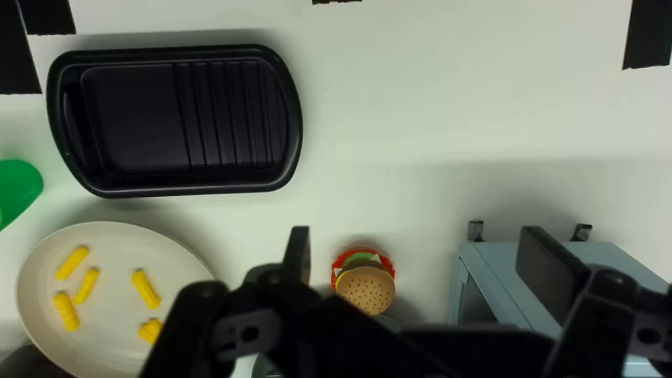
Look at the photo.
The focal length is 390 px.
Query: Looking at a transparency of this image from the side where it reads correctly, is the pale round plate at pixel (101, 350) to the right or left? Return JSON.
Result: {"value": "left"}
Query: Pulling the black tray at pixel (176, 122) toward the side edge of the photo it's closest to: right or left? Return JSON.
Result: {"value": "left"}
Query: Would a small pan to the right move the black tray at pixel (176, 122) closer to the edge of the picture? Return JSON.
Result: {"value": "yes"}
